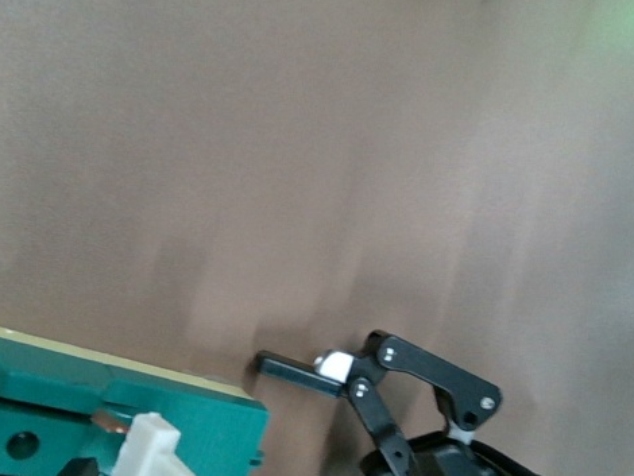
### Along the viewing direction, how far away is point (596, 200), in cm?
36.7cm.

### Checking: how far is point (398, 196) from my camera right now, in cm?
27.0cm.

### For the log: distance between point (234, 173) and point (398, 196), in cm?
9.1cm.

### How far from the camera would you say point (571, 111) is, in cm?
34.2cm.

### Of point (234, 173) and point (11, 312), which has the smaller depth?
Point (11, 312).

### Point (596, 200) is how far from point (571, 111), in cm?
6.7cm.

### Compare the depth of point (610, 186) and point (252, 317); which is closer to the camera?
Point (252, 317).

